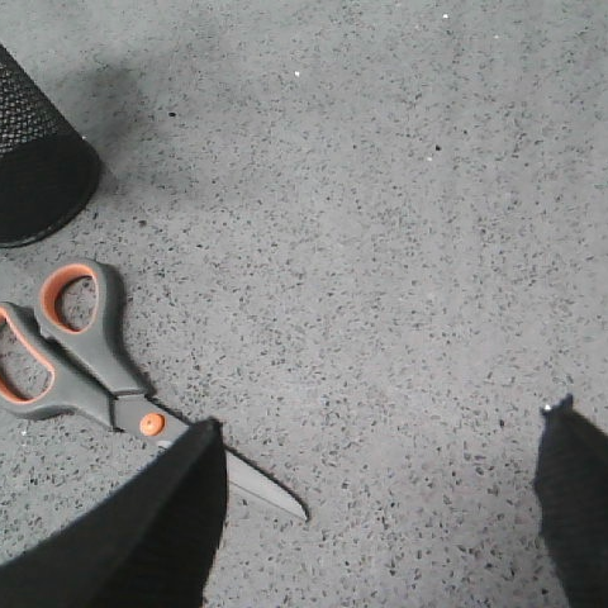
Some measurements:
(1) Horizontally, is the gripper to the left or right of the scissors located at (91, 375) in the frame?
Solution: Right.
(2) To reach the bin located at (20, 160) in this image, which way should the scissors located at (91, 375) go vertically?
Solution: Up.
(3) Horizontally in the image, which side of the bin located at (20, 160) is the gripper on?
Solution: Right.
